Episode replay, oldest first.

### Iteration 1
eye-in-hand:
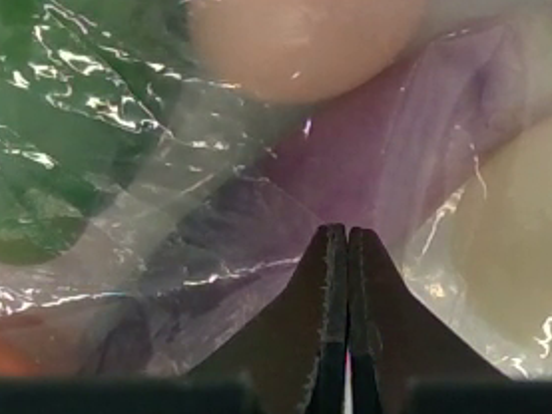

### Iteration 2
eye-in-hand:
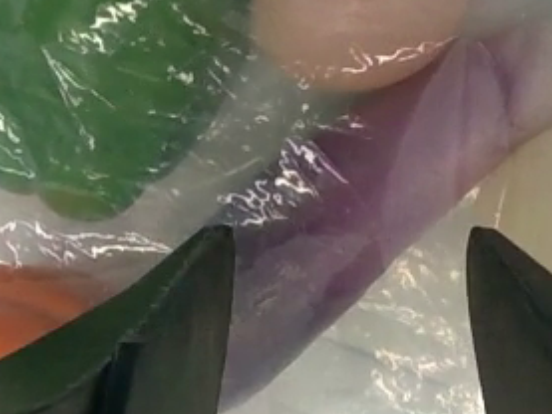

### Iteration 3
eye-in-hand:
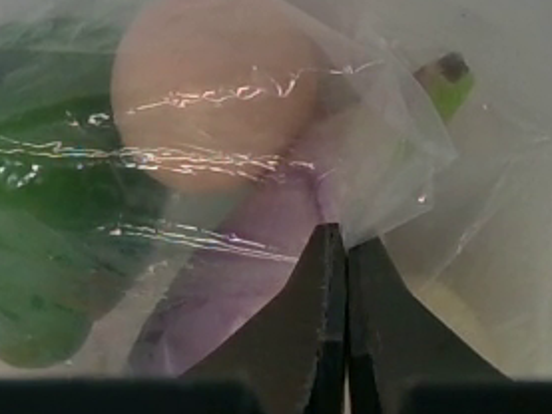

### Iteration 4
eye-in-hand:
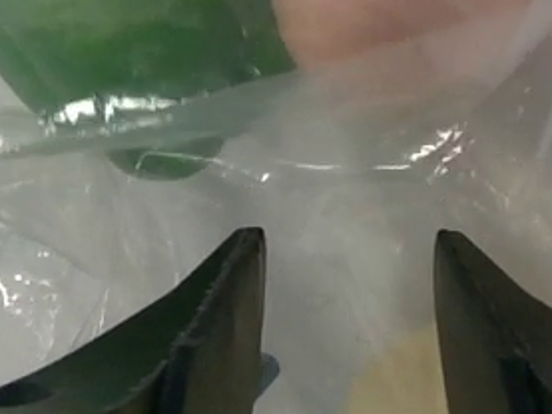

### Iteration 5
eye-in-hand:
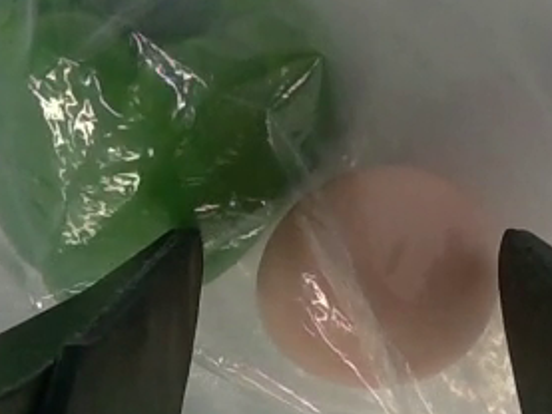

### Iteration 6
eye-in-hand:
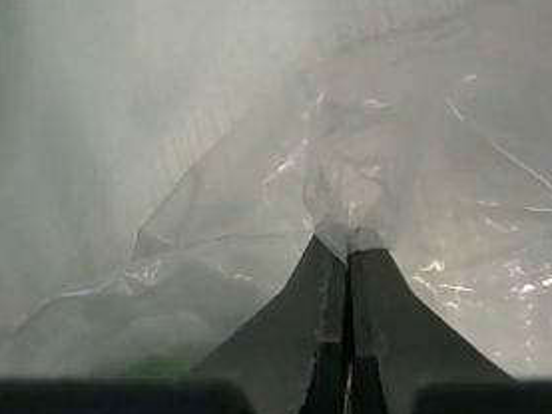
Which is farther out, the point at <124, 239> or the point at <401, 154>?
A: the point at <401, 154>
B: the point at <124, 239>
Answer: B
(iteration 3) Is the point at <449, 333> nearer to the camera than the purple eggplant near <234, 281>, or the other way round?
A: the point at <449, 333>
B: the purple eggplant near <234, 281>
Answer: A
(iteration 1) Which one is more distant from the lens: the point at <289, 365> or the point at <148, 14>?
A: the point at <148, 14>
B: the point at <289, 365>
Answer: A
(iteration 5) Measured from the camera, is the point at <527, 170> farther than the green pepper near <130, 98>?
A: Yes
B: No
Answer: A
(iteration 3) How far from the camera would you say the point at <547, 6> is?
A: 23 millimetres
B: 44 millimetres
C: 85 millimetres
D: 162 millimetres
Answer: D
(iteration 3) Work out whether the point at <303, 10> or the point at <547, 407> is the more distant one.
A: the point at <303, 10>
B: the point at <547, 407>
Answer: A
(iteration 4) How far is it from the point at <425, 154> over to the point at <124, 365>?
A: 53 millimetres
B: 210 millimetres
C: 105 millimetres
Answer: C
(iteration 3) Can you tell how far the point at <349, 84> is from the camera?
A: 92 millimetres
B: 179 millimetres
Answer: B
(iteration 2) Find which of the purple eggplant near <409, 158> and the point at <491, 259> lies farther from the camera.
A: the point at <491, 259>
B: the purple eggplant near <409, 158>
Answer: B
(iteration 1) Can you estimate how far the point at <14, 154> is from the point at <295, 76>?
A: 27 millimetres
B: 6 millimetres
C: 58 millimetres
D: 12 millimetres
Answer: C
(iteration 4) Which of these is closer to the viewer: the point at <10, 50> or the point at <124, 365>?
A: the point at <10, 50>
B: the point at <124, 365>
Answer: B
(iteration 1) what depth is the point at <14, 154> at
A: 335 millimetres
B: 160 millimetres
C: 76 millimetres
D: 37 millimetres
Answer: B
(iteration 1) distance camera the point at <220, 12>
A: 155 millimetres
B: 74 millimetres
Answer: A
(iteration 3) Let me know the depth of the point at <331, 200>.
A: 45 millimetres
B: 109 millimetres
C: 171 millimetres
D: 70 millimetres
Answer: C
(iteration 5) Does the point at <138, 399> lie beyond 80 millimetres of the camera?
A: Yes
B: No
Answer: A
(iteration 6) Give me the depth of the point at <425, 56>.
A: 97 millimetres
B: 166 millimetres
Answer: B
